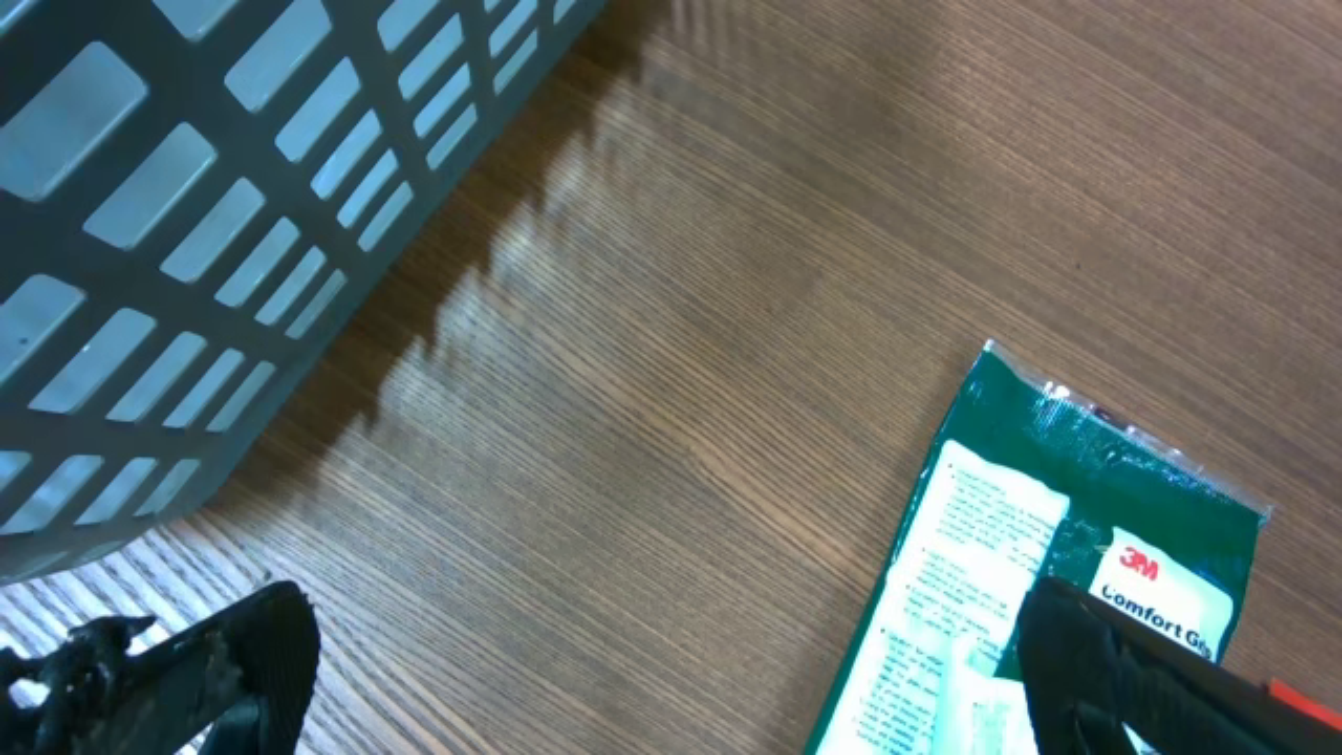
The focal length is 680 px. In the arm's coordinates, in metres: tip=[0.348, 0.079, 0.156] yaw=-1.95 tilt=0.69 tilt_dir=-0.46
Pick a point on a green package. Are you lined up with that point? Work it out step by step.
Green package: pixel (1055, 493)
Spot straight below the gripper: (638, 566)
Offset right in the image: about 0.162 m
Offset up in the image: about 0.029 m
Image right, in the arm's axes = (cos(yaw), sin(yaw)) = (cos(-1.95), sin(-1.95)) = (-0.370, -0.929)
Image up, in the arm's axes = (-sin(yaw), cos(yaw)) = (0.929, -0.370)
Move = offset right * image right + offset up * image up = 0.162 * (-0.370, -0.929) + 0.029 * (0.929, -0.370) = (-0.033, -0.161) m
Goal = tip + move = (0.348, 0.079) + (-0.033, -0.161) = (0.315, -0.082) m
Distance to move = sqrt((-0.033)^2 + (-0.161)^2) = 0.164 m
Lined up (within 0.02 m)? 0.164 >= 0.02, so no
